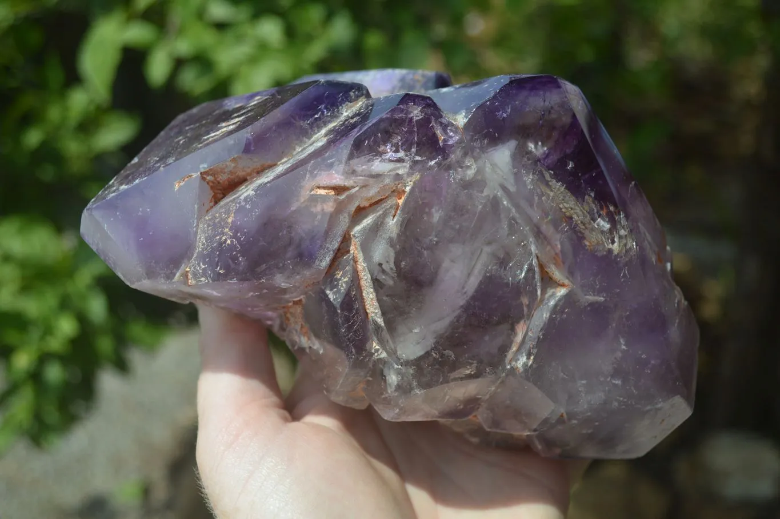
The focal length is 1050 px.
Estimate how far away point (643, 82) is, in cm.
37.9
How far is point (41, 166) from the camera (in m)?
0.353
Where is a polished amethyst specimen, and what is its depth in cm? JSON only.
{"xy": [423, 253], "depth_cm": 27.2}
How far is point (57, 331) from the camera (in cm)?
33.8
